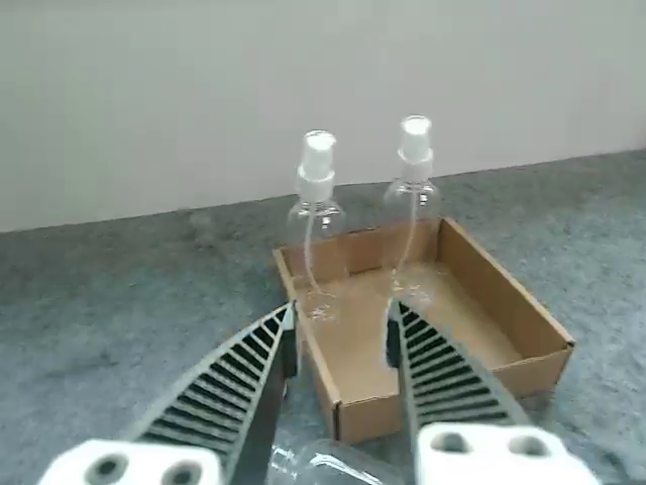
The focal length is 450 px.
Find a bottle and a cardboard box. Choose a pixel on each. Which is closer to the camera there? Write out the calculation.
Bottle: at (317, 219), depth ≈ 29.9 cm
Cardboard box: at (490, 313), depth ≈ 34.3 cm
Depths: 29.9 < 34.3
Closer to the camera: bottle
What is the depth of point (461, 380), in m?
0.09
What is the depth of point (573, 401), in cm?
28.4
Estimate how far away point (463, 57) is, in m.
0.46
